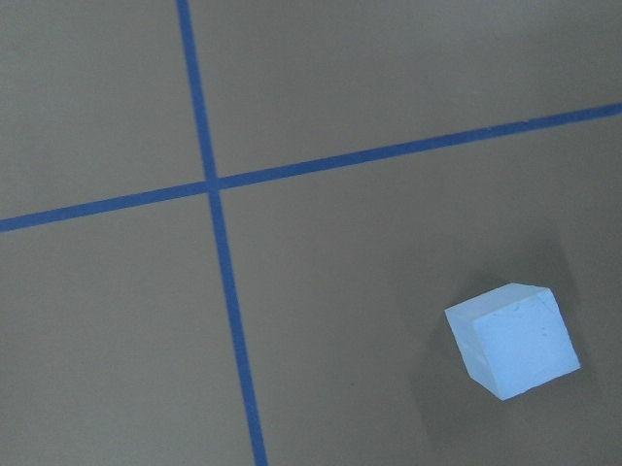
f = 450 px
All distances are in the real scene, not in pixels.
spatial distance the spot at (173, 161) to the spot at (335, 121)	137 millimetres
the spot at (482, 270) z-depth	376 millimetres
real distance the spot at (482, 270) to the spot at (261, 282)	183 millimetres
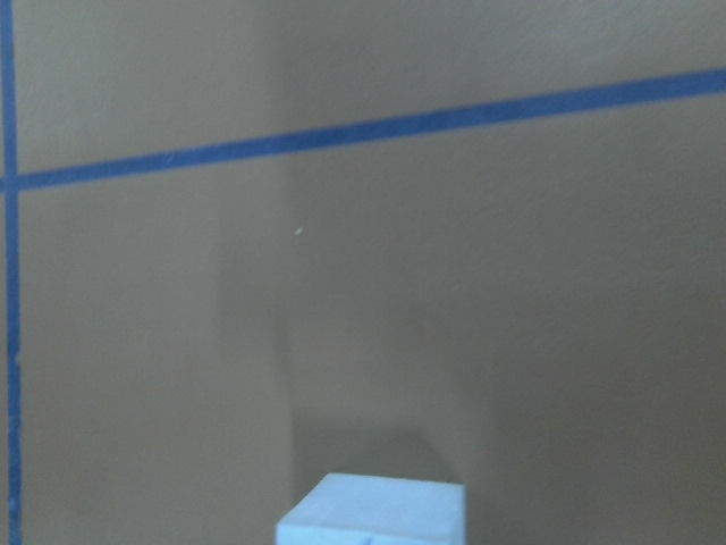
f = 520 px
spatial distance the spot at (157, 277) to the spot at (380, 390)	124 millimetres
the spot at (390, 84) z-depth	231 millimetres
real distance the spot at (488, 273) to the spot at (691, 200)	80 millimetres
